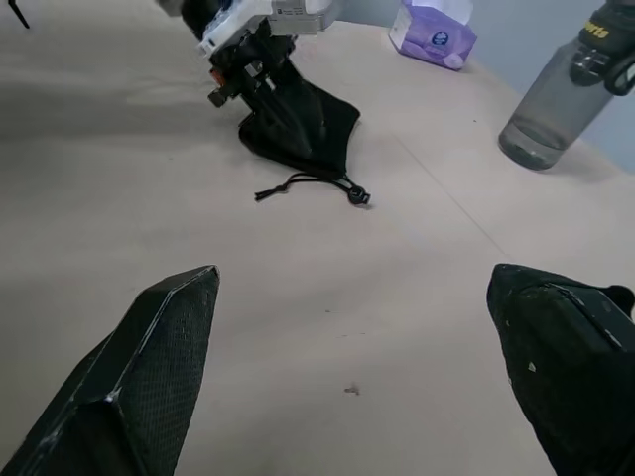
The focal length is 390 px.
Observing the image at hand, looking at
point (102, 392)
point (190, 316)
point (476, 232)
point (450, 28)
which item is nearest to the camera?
point (102, 392)

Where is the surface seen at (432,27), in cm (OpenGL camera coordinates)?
(19.9, 35.0, -64.4)

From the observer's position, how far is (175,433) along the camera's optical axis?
70 mm

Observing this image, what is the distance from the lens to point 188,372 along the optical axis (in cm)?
7.8

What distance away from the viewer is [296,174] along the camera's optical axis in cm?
33.9

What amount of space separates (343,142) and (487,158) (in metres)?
0.205

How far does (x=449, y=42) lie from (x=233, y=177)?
1.765ft

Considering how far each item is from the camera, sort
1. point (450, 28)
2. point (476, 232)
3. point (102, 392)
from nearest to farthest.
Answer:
point (102, 392) < point (476, 232) < point (450, 28)

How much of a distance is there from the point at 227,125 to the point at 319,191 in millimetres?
109

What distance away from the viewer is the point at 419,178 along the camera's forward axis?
0.400 m

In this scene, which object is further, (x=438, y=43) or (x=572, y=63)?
(x=438, y=43)

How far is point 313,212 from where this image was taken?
0.312 meters

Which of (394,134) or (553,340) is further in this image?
(394,134)

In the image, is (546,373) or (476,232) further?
(476,232)

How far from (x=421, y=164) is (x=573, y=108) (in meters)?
0.213

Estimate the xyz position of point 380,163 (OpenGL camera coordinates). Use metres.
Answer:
(0.069, 0.076, -0.397)

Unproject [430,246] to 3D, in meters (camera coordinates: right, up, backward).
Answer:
(0.098, -0.007, -0.327)

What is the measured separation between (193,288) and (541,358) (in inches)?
2.80

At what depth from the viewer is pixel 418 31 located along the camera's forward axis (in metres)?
0.647

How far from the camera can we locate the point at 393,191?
0.367m

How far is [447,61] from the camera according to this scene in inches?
26.38

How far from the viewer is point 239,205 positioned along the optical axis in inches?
11.53

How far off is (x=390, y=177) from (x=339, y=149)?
57mm
